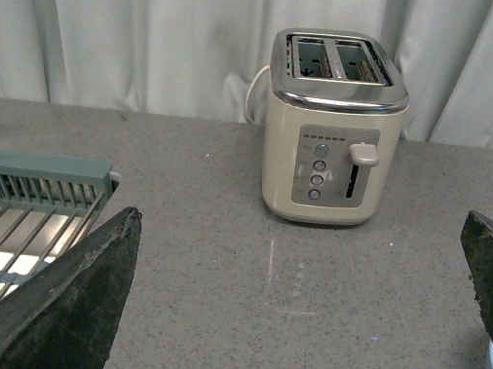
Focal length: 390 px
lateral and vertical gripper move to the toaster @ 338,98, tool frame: 6.8 cm to the right / 8.5 cm down.
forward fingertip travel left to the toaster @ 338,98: 28.9 cm.
